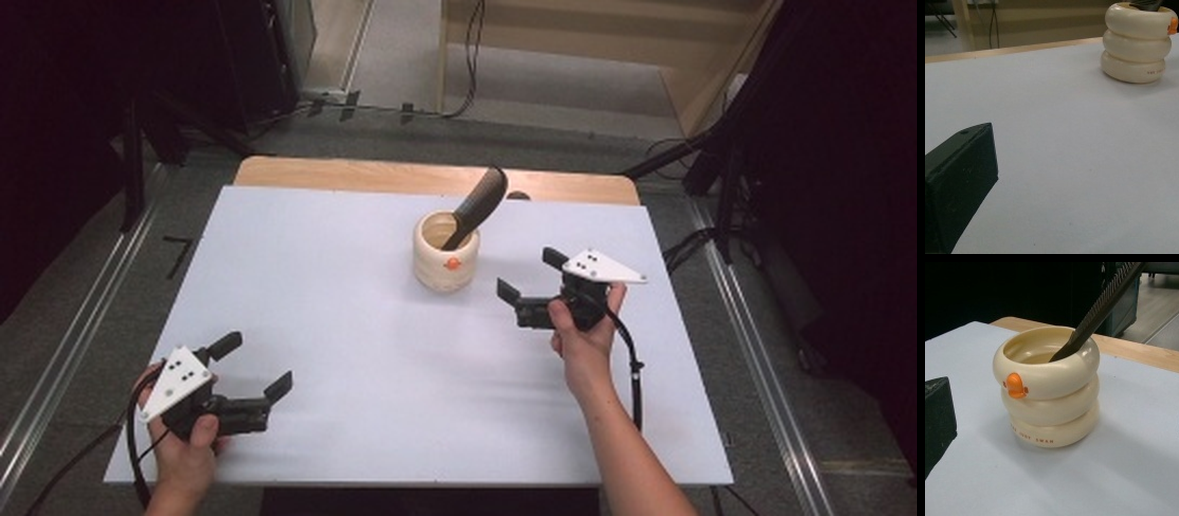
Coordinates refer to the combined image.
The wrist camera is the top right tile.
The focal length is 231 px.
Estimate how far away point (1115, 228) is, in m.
0.157
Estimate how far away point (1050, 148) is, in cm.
21.7
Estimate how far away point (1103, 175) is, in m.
0.195
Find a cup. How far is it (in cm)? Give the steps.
Location: (1137, 42)
Opposite edges: (1102, 38), (1170, 48)
Span in the image = sqrt((1170 - 1102)^2 + (48 - 38)^2) = 69 px
Physical span ≈ 9.7 cm
Distance = focal length * physical span / span in the image = 231 * 9.7 / 69 = 32.5 cm
